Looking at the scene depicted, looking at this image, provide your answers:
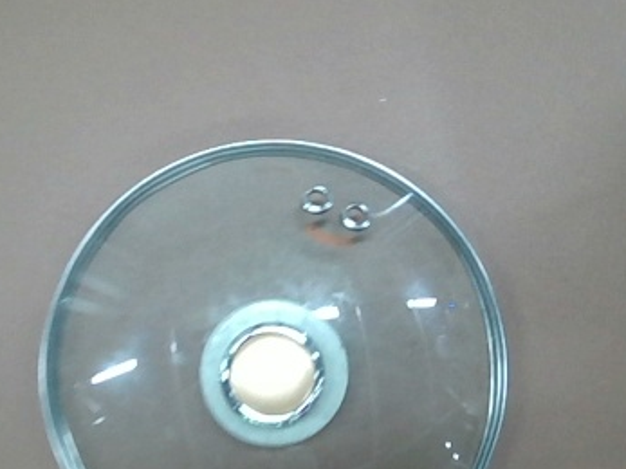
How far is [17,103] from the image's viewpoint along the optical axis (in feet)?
1.227

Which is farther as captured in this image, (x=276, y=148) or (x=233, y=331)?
(x=276, y=148)

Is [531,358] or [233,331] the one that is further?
[531,358]

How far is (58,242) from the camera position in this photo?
0.365 metres

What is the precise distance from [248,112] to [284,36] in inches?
1.78

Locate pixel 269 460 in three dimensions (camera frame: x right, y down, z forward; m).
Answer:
(-0.023, 0.118, 0.354)

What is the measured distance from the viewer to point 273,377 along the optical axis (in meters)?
0.328

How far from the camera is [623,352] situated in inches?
14.65

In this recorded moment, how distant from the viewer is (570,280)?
14.81 inches

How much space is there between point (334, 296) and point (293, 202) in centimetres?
5.4

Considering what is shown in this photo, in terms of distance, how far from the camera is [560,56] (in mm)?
393

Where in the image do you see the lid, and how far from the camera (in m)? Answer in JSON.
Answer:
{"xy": [130, 359], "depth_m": 0.358}

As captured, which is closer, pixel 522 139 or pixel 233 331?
pixel 233 331

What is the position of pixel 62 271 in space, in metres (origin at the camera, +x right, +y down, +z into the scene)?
(-0.132, 0.020, 0.363)

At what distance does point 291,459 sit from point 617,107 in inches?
10.09

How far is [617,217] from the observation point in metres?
0.382

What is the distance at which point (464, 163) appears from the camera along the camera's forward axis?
38.2 cm

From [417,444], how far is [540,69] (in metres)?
0.211
